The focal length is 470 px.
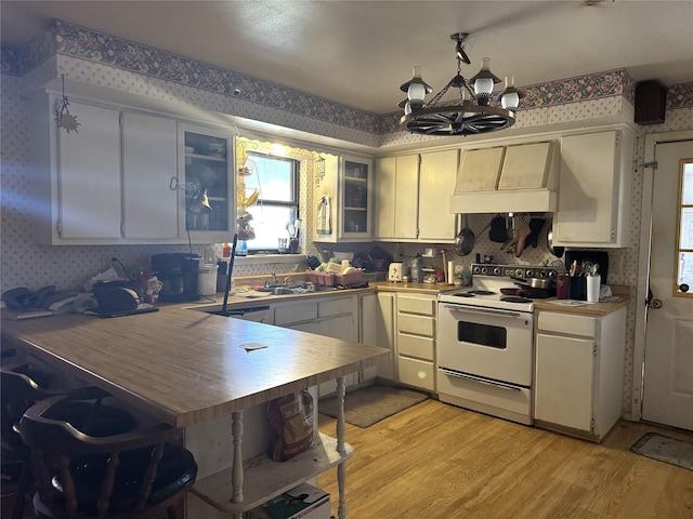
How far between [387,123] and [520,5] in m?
2.23

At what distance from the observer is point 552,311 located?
3.27 metres

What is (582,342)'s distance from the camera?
316 centimetres

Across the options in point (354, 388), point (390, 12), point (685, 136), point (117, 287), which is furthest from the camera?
point (354, 388)

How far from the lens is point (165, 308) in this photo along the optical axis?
2.89 m

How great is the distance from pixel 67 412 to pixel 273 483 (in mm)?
788

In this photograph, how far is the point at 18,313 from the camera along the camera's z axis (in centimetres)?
253

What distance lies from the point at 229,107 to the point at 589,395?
3117mm

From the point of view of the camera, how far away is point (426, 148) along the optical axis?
4.36 m

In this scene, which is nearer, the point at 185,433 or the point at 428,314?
the point at 185,433

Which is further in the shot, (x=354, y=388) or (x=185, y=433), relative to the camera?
(x=354, y=388)

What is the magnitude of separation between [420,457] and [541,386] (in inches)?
41.4

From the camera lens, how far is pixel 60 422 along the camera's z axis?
1.27 meters

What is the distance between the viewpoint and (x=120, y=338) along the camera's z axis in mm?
2041

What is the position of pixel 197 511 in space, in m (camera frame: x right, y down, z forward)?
(-0.52, 0.89, 1.67)

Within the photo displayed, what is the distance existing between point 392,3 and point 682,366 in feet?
10.4

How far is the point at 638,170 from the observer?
11.6 feet

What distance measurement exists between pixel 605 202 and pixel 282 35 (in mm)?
2430

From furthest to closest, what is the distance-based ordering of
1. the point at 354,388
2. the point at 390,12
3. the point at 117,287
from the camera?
the point at 354,388
the point at 117,287
the point at 390,12

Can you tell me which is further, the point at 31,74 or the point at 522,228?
the point at 522,228

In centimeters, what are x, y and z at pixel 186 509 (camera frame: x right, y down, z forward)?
(-55, 87, 164)

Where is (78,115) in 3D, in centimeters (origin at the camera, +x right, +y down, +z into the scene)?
(-153, -83, 271)

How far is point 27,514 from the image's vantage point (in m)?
1.98
